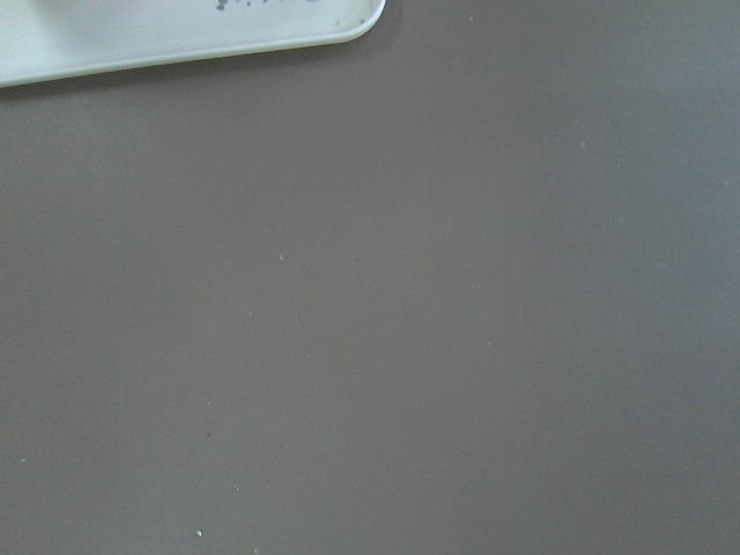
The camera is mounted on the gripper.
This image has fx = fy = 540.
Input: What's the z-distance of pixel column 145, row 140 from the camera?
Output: That's 0.359 m.
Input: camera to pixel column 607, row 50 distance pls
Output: Maybe 0.352 m.
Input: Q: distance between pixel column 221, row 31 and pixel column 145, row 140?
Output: Straight line: 0.088 m.
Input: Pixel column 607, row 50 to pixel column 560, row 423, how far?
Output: Close to 0.244 m.
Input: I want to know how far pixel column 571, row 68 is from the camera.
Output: Depth: 0.352 m.
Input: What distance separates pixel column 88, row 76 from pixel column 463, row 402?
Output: They're about 0.331 m apart.
